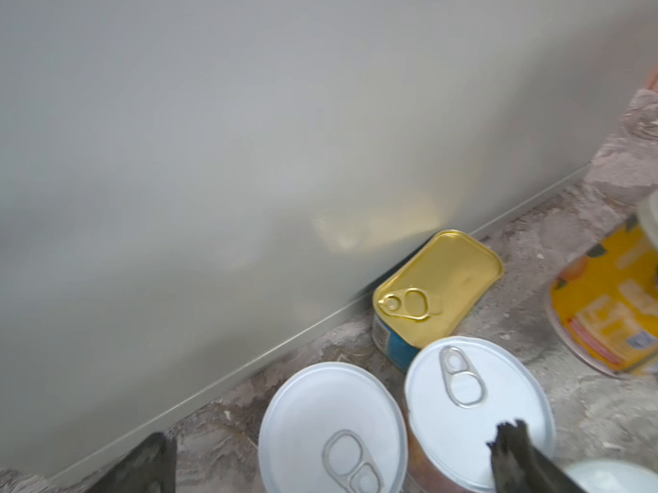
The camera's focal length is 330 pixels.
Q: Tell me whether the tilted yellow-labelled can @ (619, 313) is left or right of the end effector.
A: right
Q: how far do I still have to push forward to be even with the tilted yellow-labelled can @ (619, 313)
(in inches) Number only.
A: 2.6
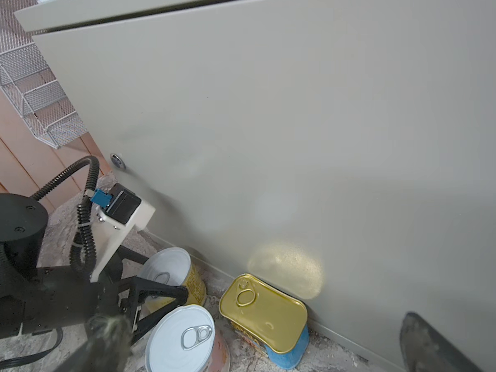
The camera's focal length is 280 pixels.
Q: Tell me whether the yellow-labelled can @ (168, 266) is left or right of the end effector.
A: left
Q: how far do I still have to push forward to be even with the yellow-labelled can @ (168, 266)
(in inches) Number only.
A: 8.5
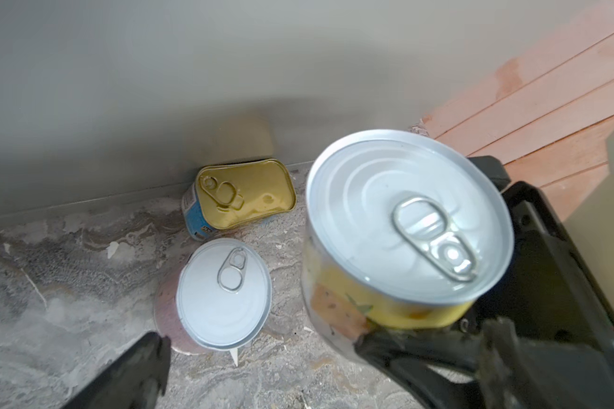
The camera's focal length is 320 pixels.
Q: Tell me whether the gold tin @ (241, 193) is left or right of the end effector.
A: left
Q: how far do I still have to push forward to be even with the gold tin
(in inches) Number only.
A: 7.5
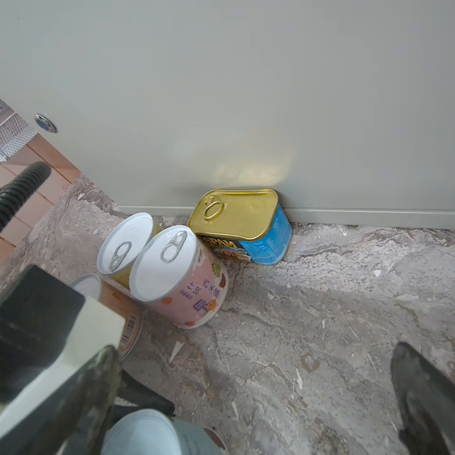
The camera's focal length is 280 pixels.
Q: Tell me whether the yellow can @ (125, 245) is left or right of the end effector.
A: left
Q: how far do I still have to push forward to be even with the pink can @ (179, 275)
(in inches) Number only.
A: 5.0
